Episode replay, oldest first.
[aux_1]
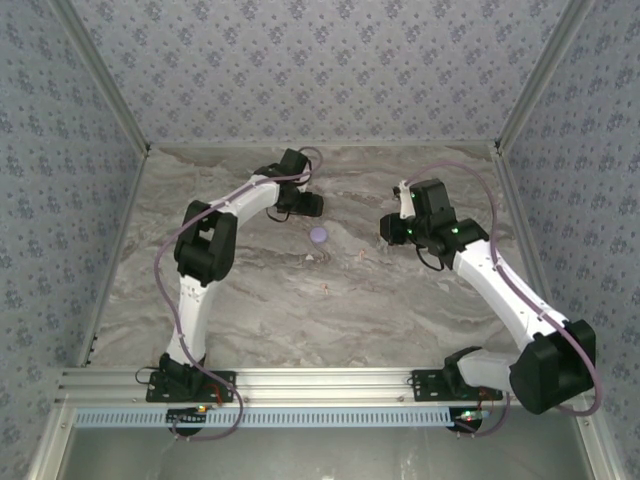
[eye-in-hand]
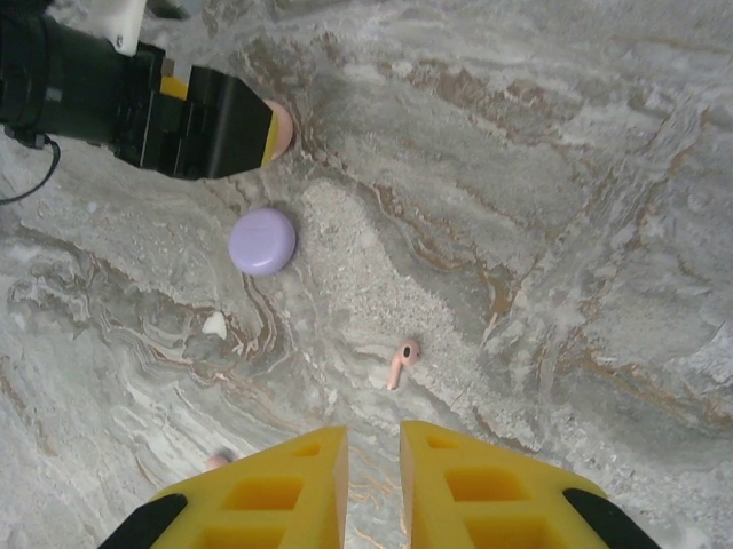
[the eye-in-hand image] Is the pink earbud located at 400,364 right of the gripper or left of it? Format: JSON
{"answer": "right"}

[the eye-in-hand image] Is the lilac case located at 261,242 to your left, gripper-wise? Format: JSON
{"answer": true}

